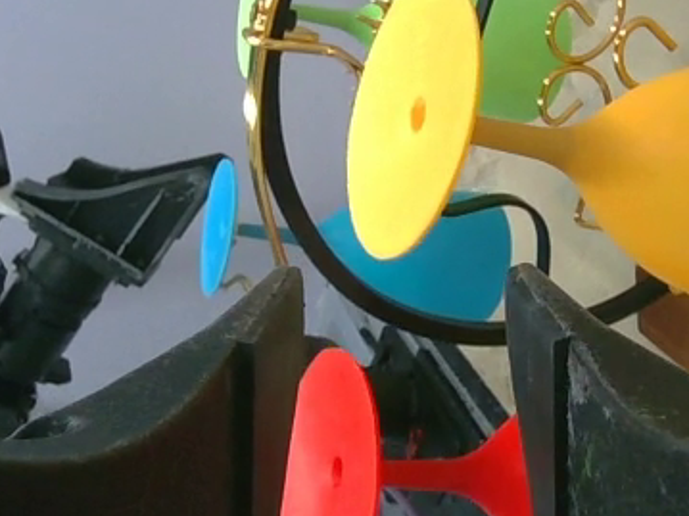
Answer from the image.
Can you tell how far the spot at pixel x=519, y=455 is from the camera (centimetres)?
Approximately 25.9cm.

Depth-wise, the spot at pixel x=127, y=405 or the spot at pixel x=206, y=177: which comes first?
The spot at pixel x=127, y=405 is the nearer one.

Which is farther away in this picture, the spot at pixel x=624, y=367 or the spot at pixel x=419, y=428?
The spot at pixel x=419, y=428 sits farther back.

